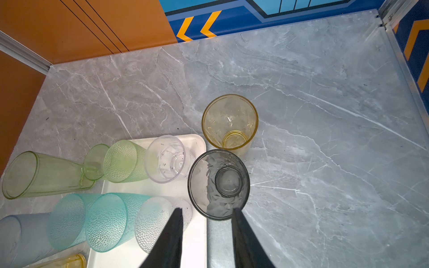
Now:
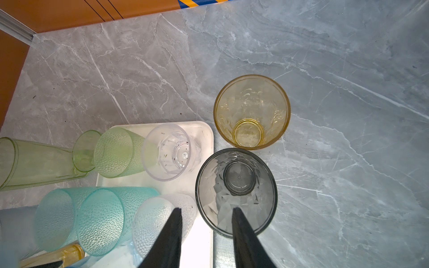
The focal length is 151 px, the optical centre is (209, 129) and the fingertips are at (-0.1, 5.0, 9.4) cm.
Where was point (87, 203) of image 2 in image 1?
[96, 205]
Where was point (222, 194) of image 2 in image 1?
[213, 195]
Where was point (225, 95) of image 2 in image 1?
[211, 111]
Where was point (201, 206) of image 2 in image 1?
[193, 199]
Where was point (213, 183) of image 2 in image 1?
[205, 184]
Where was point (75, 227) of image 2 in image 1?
[84, 226]
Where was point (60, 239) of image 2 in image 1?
[71, 237]
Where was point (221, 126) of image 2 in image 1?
[209, 136]
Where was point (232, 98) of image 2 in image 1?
[218, 113]
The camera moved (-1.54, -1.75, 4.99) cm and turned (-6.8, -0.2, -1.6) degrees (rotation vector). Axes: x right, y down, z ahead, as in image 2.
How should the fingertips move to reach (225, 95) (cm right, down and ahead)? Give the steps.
Same point in image 1: (211, 111)
Lens distortion: small
Without the rotation = (211, 111) rotated by (6.8, 0.2, 1.6) degrees = (212, 93)
Shift in x = 212 - 225 = -13 px
Pixels from centre = 212 - 209 = 3 px
Depth = (focal length * move right - pixels from centre * move ahead) / shift = (151 * (-1.54) - 3 * 4.99) / (-13) = (-232.54 - 14.97) / (-13) = -247.51 / (-13) = 19.0 cm
Right of the camera ≈ 2.1 cm
Down from the camera ≈ -4.0 cm
From the fingertips = (right, down, depth) - fingertips = (2.1, -4.0, 19.0) - (-0.1, 5.0, 9.4) = (2.2, -9.0, 9.6) cm
Would closing now pinch that exact spot? no
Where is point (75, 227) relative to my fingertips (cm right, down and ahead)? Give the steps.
Same point in image 1: (84, 226)
Lens distortion: small
Without the rotation = (84, 226) rotated by (6.8, 0.2, 1.6) degrees = (91, 199)
Shift in y = 199 - 227 = -28 px
Pixels from centre = 199 - 129 = 70 px
Depth = (focal length * move down - pixels from centre * move ahead) / shift = (151 * (-1.75) - 70 * 4.99) / (-28) = (-264.25 - 349.3) / (-28) = -613.55 / (-28) = 21.9 cm
Right of the camera ≈ -19.5 cm
Down from the camera ≈ 13.4 cm
From the fingertips = (right, down, depth) - fingertips = (-19.5, 13.4, 21.9) - (-0.1, 5.0, 9.4) = (-19.4, 8.4, 12.5) cm
Would closing now pinch that exact spot? no
